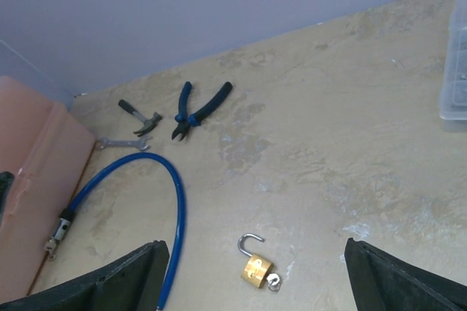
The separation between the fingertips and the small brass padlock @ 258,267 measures 284 mm.
